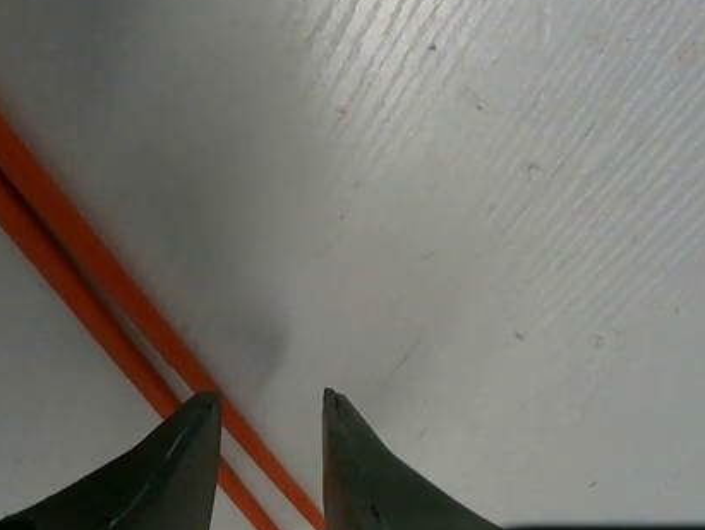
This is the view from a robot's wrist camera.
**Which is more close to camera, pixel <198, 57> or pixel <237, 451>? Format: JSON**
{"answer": "pixel <198, 57>"}

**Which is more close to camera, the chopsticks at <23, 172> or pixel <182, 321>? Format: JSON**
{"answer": "chopsticks at <23, 172>"}

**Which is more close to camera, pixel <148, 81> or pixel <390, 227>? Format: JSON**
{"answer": "pixel <148, 81>"}

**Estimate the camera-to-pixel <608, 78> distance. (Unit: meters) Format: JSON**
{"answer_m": 0.160}

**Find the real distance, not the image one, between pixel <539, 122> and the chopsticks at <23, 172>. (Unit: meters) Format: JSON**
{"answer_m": 0.117}

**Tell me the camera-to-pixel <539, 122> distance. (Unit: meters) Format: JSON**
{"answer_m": 0.162}

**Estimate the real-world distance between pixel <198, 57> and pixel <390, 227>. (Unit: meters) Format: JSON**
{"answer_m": 0.060}

